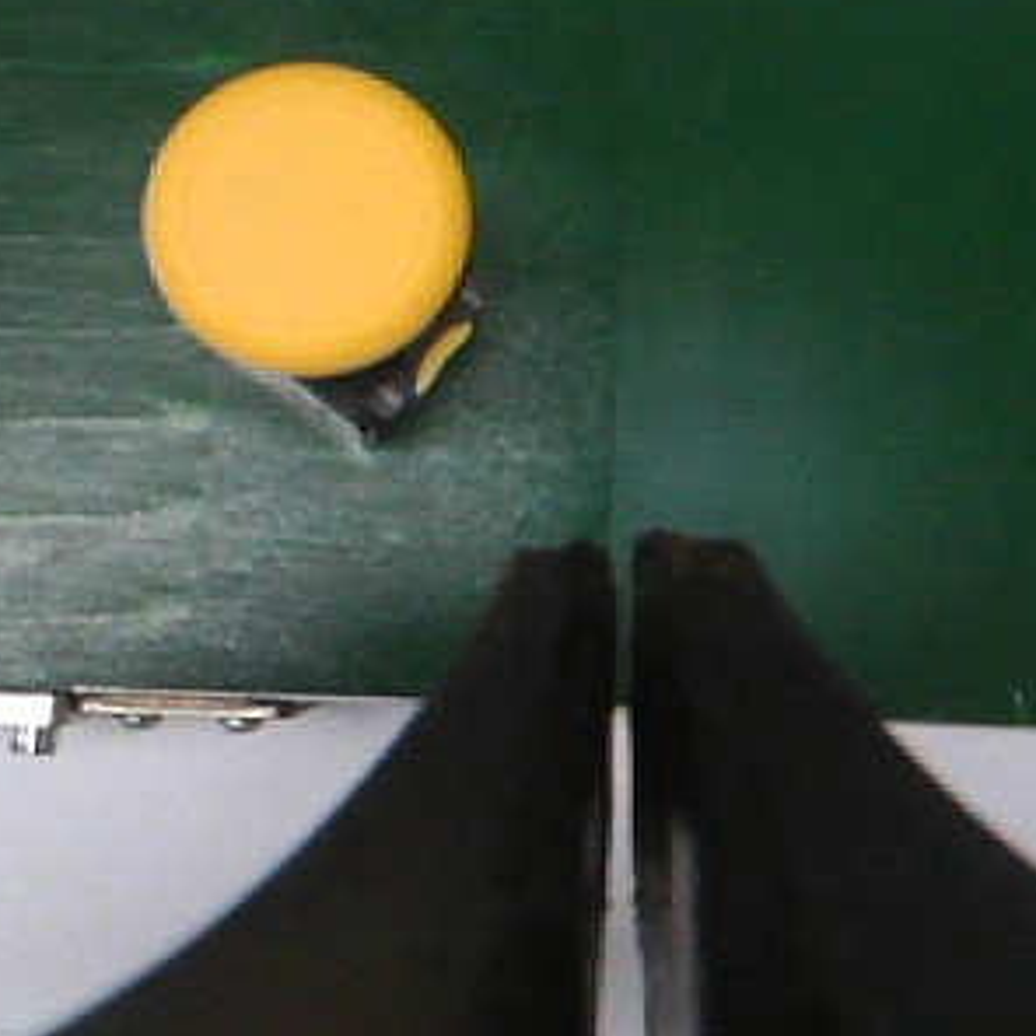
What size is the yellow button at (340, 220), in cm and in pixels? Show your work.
Real size ≈ 3.8 cm
Edges: (145, 220), (470, 220)
Apparent size = 470 - 145 = 325 px
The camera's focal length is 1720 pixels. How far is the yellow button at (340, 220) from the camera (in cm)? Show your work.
Depth = focal length × real size / apparent size = 1720 × 3.8 / 325 = 20.1 cm
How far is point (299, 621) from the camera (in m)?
0.27
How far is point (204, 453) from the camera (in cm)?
27.1
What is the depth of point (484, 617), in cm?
9.7
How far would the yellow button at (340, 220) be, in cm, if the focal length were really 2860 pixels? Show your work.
Depth = focal length × real size / apparent size = 2860 × 3.8 / 325 = 33.4 cm
